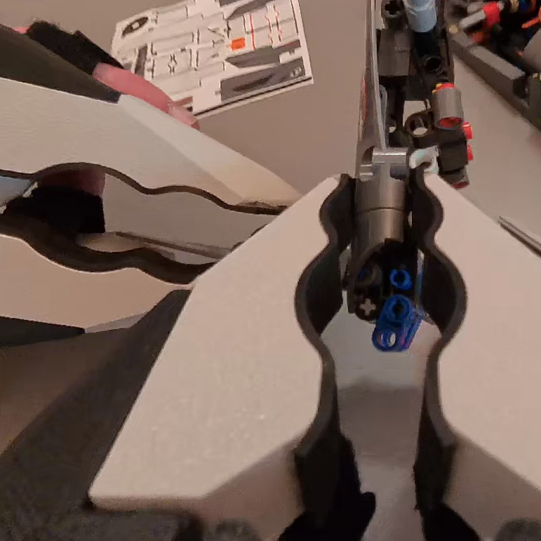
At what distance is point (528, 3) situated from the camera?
27.6 cm

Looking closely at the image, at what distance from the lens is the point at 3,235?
0.580ft

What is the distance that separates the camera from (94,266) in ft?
0.60

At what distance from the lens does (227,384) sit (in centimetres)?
8.1

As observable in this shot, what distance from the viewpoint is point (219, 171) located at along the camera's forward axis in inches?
6.77

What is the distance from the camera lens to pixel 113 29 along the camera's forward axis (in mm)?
476
